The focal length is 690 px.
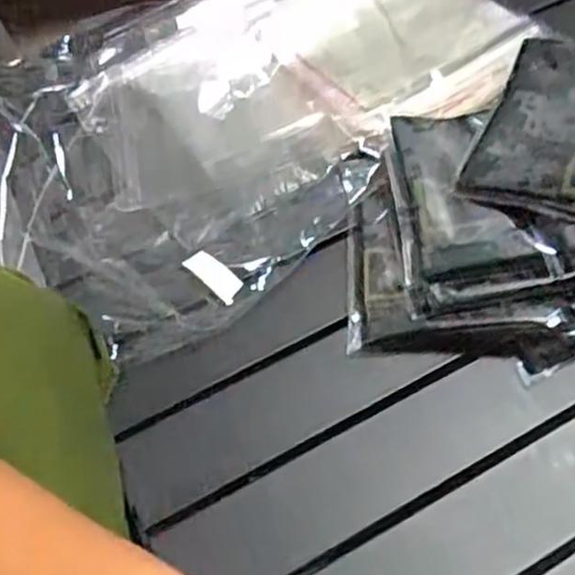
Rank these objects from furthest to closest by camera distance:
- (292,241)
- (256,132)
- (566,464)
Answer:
(256,132)
(292,241)
(566,464)

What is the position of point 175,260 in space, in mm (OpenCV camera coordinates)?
(-75, -19, 468)

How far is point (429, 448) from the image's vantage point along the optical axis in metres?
0.405

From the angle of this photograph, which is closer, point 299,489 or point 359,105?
point 299,489

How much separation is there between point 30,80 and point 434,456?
390mm

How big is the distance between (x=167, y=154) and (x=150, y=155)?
0.043 ft

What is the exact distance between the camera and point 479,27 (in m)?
0.515

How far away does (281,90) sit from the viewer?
50.6cm

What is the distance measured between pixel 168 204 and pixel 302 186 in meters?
0.094

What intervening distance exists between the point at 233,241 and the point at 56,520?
257mm

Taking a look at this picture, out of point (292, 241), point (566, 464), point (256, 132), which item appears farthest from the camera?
point (256, 132)

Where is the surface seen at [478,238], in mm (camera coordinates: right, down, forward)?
(116, -30, 411)

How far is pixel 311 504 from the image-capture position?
1.305 feet

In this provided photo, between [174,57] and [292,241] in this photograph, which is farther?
[174,57]

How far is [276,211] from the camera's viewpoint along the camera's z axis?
0.474 meters

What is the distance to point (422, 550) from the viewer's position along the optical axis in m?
0.380

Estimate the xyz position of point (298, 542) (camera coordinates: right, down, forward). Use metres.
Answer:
(0.006, 0.139, 0.388)

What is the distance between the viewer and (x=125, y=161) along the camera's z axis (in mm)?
500

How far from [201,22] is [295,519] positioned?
37.4 cm

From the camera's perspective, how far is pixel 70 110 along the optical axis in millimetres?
515

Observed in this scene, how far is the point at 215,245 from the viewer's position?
46.8 centimetres

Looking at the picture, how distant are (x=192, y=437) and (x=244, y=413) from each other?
33mm
